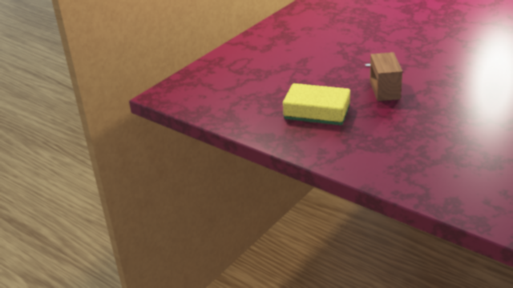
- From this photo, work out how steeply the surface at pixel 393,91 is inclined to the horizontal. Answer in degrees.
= 90
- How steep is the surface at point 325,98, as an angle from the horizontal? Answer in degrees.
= 0
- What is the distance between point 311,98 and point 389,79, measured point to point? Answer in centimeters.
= 14
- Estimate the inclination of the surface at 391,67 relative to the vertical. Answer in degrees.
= 90
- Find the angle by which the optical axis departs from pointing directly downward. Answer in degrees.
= 56
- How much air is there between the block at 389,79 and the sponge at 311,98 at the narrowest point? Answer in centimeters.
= 5
